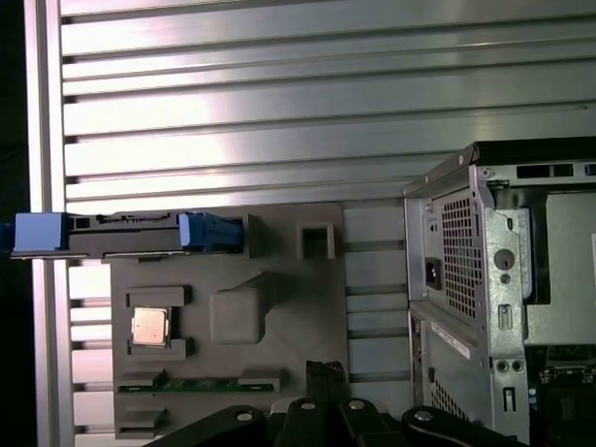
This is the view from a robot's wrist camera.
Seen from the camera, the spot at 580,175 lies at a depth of 18.2 cm.
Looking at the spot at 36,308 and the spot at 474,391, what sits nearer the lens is the spot at 474,391.
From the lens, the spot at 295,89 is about 36.2 cm away.
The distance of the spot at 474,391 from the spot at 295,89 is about 28.7 cm.
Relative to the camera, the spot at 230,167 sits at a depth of 36.4 cm.
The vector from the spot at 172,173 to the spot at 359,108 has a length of 18.6 cm.
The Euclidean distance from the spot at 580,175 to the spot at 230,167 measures 27.3 cm.
